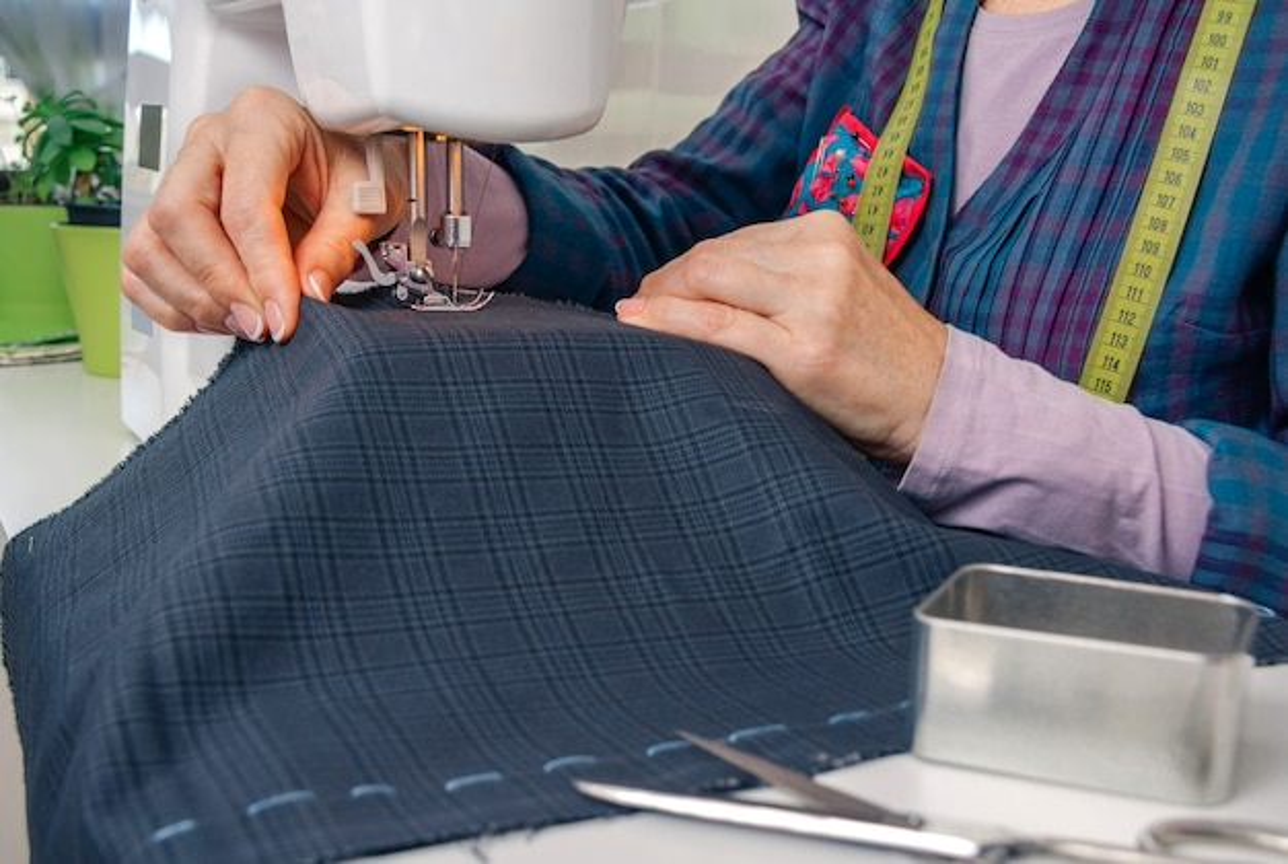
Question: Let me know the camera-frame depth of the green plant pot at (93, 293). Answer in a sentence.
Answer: The distance from the camera to the green plant pot at (93, 293) is 140.3 centimetres.

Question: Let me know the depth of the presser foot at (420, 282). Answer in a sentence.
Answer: The distance from the camera to the presser foot at (420, 282) is 86.6 centimetres.

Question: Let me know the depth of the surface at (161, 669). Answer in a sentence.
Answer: The distance from the camera to the surface at (161, 669) is 65.7 centimetres.

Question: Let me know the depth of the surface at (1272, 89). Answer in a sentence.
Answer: The distance from the camera to the surface at (1272, 89) is 90.7 centimetres.

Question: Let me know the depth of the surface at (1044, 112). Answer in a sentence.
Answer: The distance from the camera to the surface at (1044, 112) is 96.3 centimetres.

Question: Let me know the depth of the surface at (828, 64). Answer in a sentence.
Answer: The distance from the camera to the surface at (828, 64) is 109.0 centimetres.

